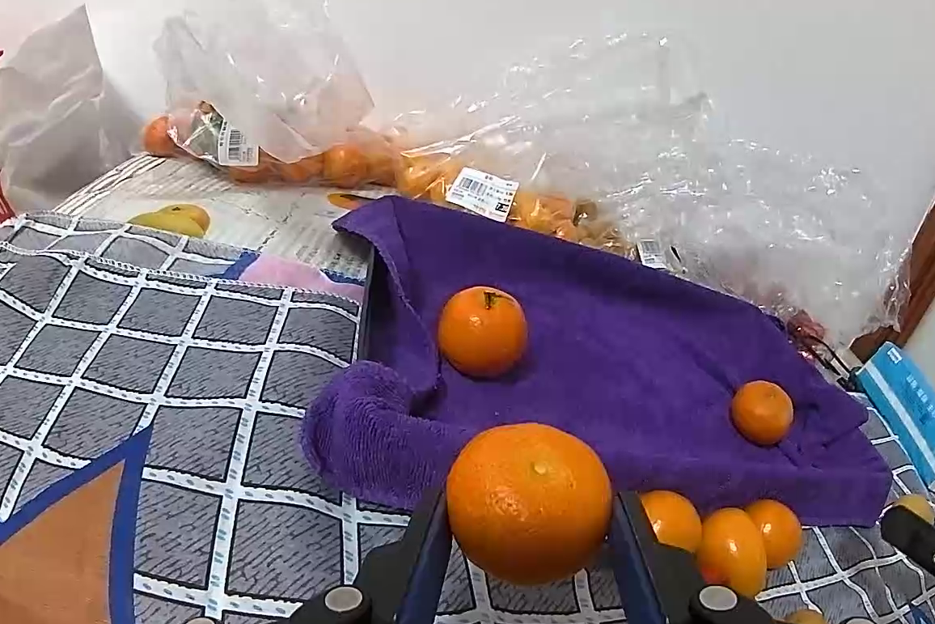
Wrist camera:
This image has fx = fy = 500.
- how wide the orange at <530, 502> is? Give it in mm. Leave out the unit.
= 38
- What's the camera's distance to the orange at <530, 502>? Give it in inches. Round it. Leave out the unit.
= 4
